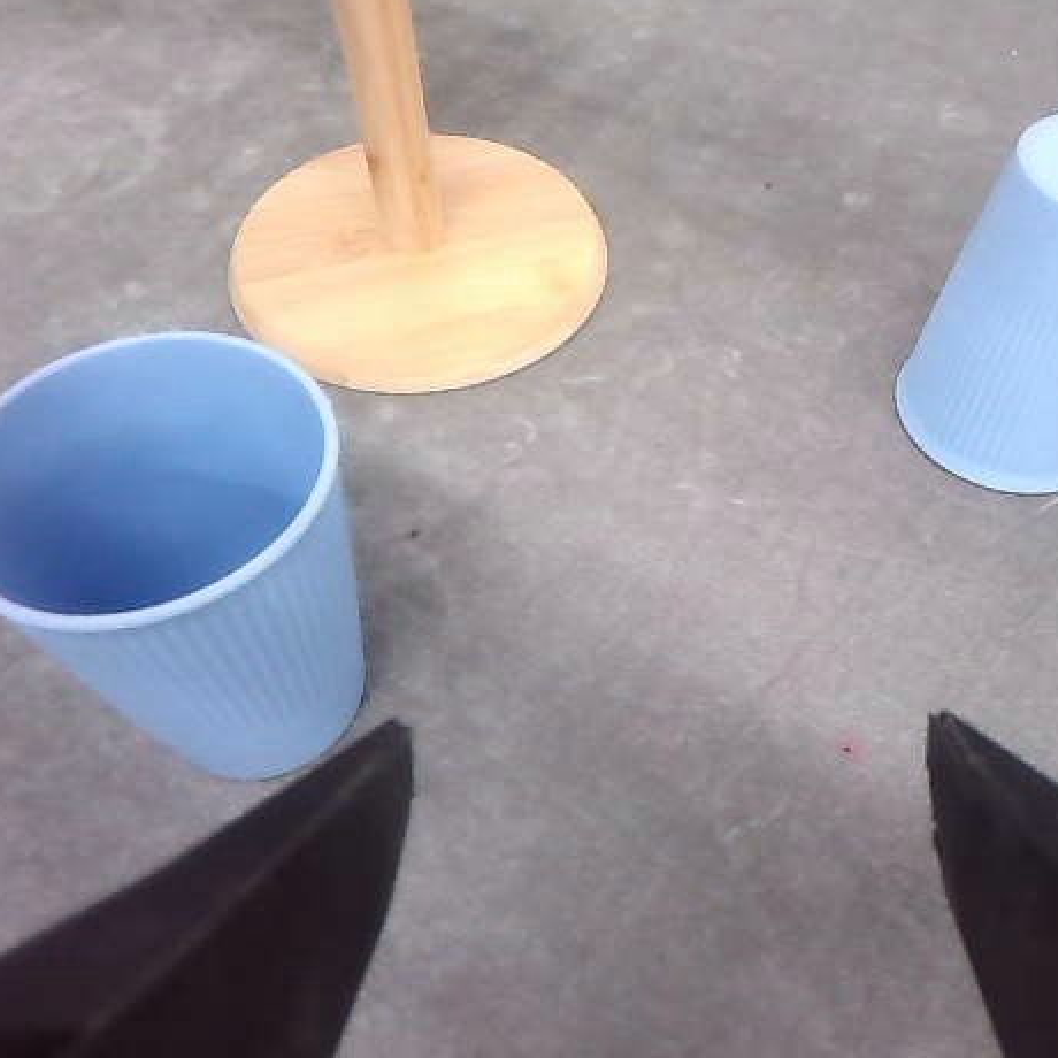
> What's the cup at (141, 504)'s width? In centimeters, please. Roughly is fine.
Something like 11 cm.
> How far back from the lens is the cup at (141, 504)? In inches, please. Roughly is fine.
About 11 in.
